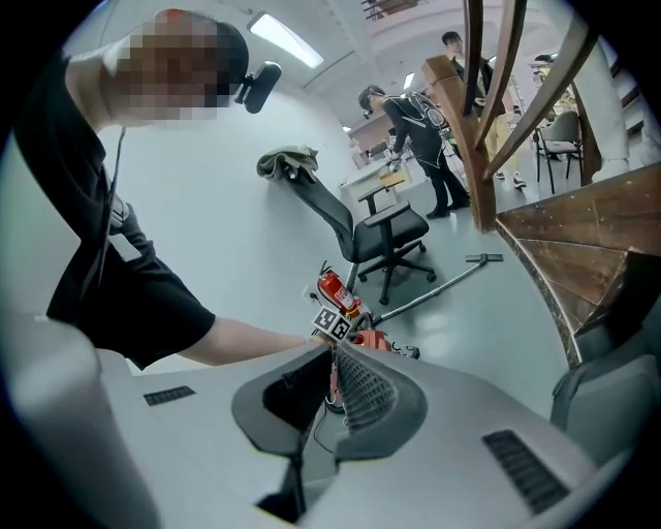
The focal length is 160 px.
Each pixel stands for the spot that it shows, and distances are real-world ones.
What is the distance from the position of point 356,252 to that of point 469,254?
0.90 m

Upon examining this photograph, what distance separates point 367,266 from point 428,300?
792 mm

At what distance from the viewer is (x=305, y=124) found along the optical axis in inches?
62.87

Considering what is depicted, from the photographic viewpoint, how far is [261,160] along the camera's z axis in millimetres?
718

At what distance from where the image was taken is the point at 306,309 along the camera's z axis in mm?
962

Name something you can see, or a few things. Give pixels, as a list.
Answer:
- vacuum cleaner [373, 340]

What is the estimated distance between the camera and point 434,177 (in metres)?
1.30

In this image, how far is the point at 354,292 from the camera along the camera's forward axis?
1.43 meters

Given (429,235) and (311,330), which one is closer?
(311,330)

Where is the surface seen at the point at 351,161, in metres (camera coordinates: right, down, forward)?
(0.354, -1.868, 2.598)

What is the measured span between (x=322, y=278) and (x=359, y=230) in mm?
484

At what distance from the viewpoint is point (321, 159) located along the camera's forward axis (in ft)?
5.49

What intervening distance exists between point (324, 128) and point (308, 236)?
220.1 cm

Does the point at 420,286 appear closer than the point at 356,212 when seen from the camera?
Yes

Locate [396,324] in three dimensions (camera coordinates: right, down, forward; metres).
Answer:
(0.421, 0.422, 0.948)

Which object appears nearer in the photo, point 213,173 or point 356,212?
point 213,173

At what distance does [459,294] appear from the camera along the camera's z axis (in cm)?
82.2

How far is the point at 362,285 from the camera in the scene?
1.44 metres
